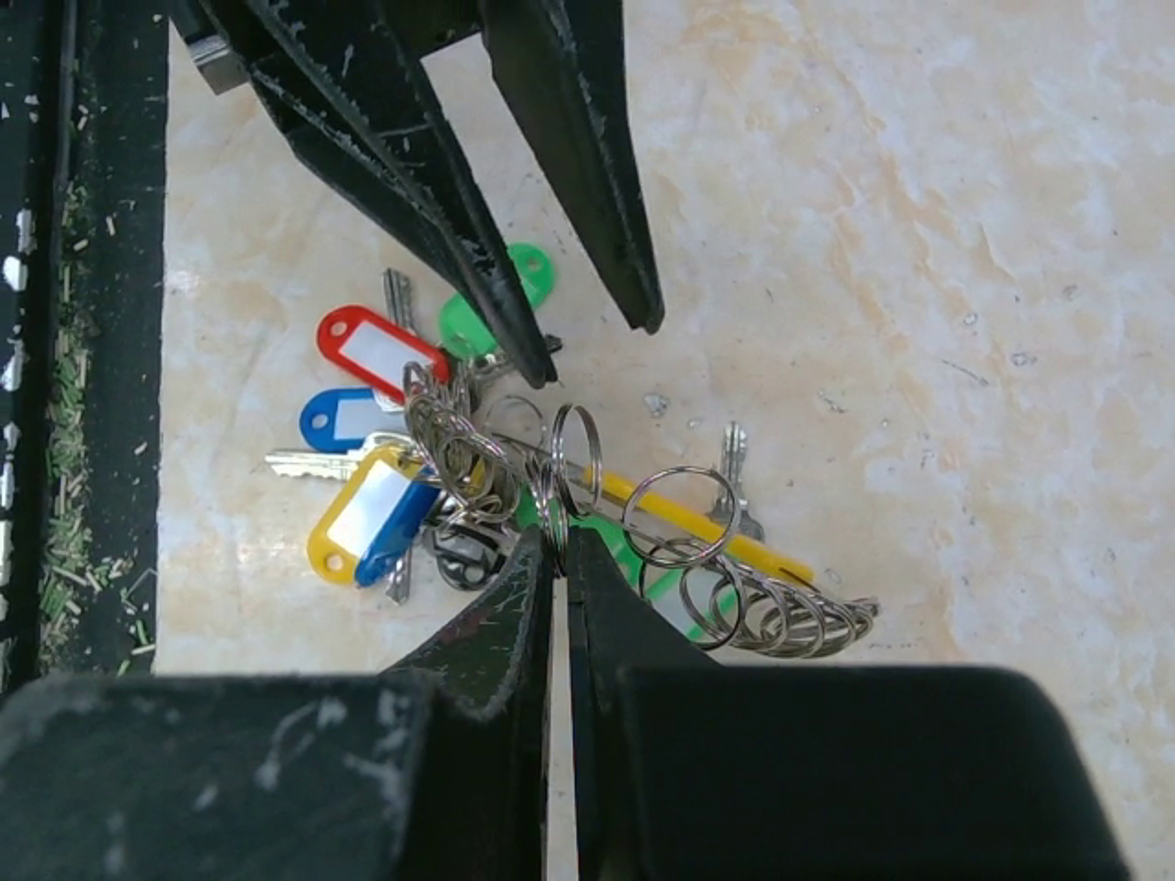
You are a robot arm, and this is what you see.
**Does the yellow tag seen at (360, 509) measure less than 0.04 meters from side to side?**
yes

**How long does the yellow tag seen at (360, 509) measure from end to end?**
0.045 meters

**Estimate, in the real 3D scene, the distance from the green-tagged key seen at (467, 338) to the red-tagged key seen at (360, 340).**
0.036 meters

**what depth is the red-tagged key seen at (360, 340) at**
0.241 meters

